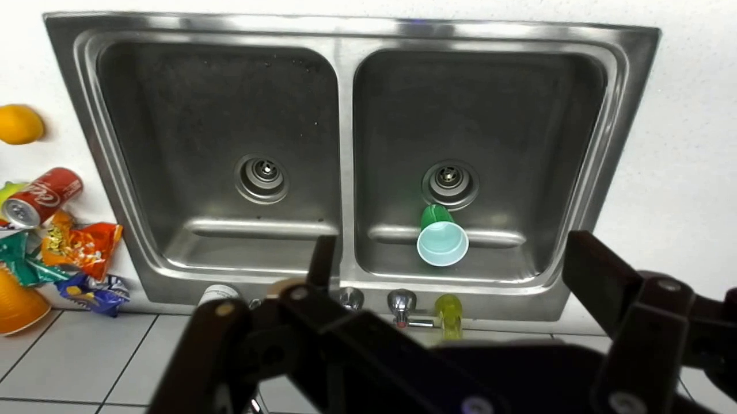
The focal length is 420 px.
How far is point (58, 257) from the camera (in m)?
0.74
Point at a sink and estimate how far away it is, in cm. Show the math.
Pixel: (346, 144)
Edges: (95, 163), (611, 178)
Apparent size = sqrt((611 - 95)**2 + (178 - 163)**2) = 516 px
Physical size ~ 83.3 cm
Depth = focal length * physical size / apparent size = 420 * 83.3 / 516 = 67.8 cm
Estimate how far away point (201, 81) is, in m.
0.73
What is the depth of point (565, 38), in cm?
55.8
